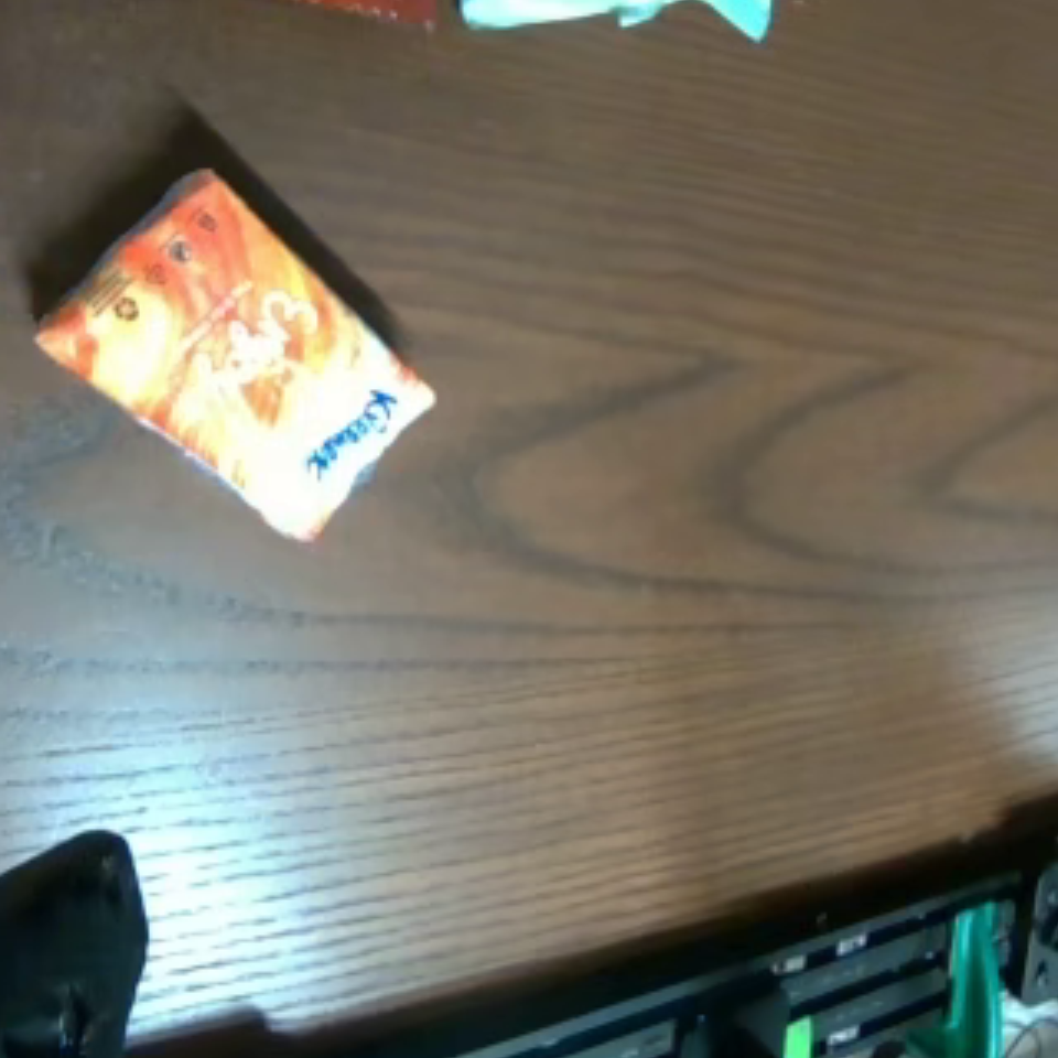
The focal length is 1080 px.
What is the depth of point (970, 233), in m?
0.40
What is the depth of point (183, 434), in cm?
23.6
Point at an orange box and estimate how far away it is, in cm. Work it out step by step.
Location: (203, 328)
Edge pixels: (114, 248), (360, 479)
Span in the image = √((360 - 114)² + (479 - 248)²) = 337 px
Real span ≈ 7.3 cm
Depth = focal length · real span / span in the image = 1080 · 7.3 / 337 = 23.4 cm
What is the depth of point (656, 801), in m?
0.37
